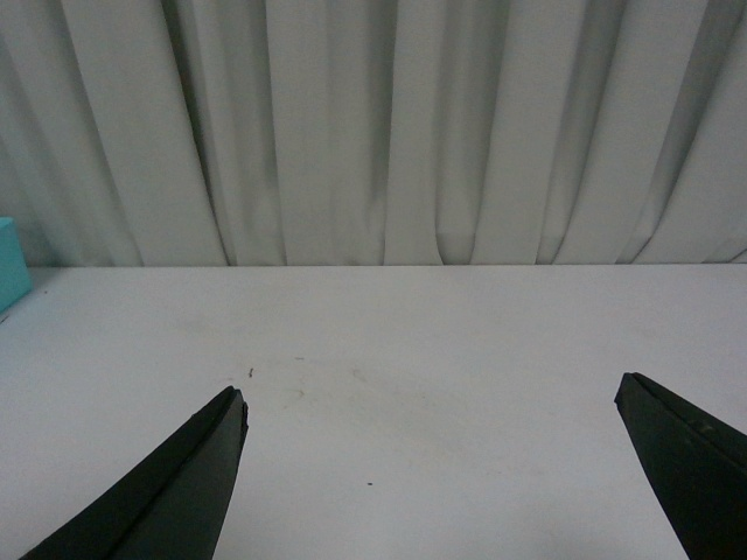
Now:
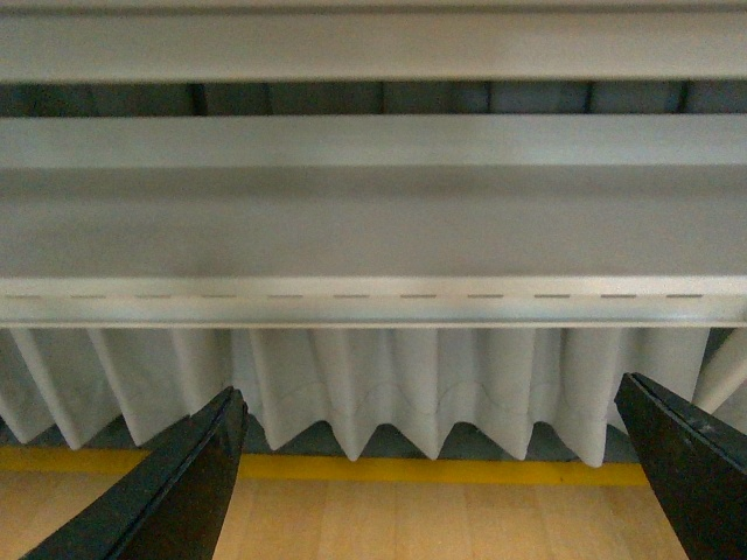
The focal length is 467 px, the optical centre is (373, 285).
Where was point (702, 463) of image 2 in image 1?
on the gripper
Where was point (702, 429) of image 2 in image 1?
on the gripper
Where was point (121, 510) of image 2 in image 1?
on the gripper
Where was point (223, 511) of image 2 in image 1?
on the gripper
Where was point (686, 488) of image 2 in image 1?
on the gripper
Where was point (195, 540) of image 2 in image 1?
on the gripper
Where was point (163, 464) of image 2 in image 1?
on the gripper
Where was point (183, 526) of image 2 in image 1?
on the gripper
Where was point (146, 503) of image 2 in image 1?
on the gripper
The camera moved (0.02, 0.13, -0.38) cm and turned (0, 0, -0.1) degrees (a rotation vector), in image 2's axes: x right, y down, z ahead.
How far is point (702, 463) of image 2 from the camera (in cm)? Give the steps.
In image 1: it moves with the camera, so can't triangulate
Depth by eye ≈ 7.7 cm
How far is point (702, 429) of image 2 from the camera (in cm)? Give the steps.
In image 1: it moves with the camera, so can't triangulate
Depth by eye ≈ 7.7 cm
